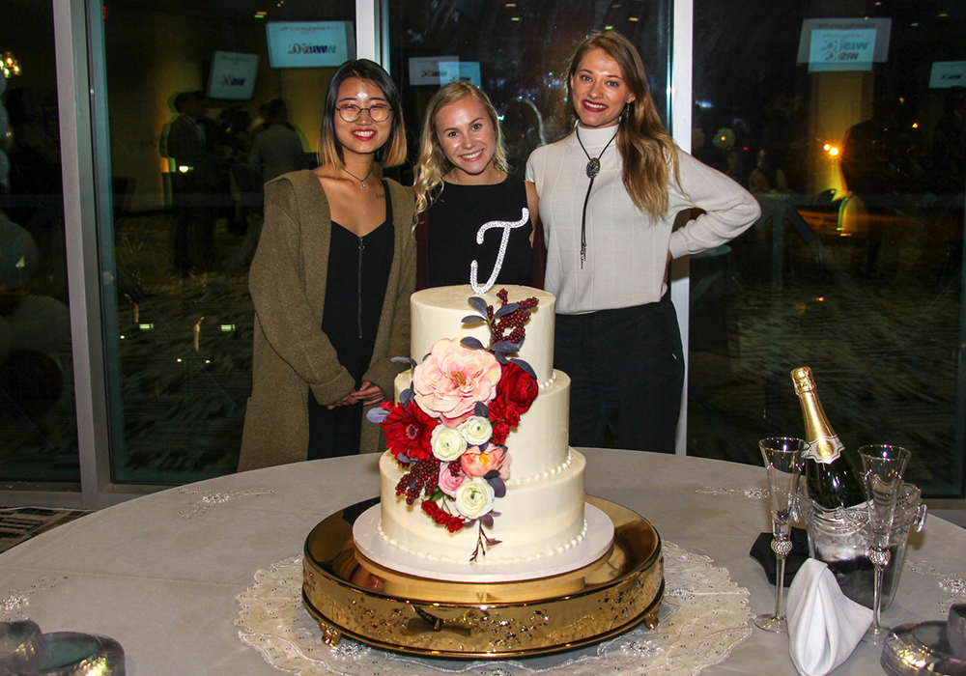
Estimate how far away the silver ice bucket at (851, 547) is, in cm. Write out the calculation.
Edge pixels: (802, 478), (885, 610)
True span ≈ 22.6 cm
Span in the image = √((885 - 802)² + (610 - 478)²) = 156 px
Focal length ≈ 970 px
Depth = focal length · true span / span in the image = 970 · 22.6 / 156 = 140.5 cm
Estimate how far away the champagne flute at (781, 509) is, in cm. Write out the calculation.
Edge pixels: (785, 437), (779, 633)
True span ≈ 27.5 cm
Span in the image = √((785 - 779)² + (633 - 437)²) = 196 px
Depth = focal length · true span / span in the image = 970 · 27.5 / 196 = 136.1 cm
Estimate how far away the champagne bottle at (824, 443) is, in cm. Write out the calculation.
Edge pixels: (792, 369), (854, 506)
True span ≈ 25.1 cm
Span in the image = √((854 - 792)² + (506 - 369)²) = 150 px
Depth = focal length · true span / span in the image = 970 · 25.1 / 150 = 162.3 cm
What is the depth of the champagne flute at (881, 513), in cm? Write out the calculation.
Edge pixels: (874, 443), (880, 642)
True span ≈ 27.2 cm
Span in the image = √((880 - 874)² + (642 - 443)²) = 199 px
Depth = focal length · true span / span in the image = 970 · 27.2 / 199 = 132.6 cm
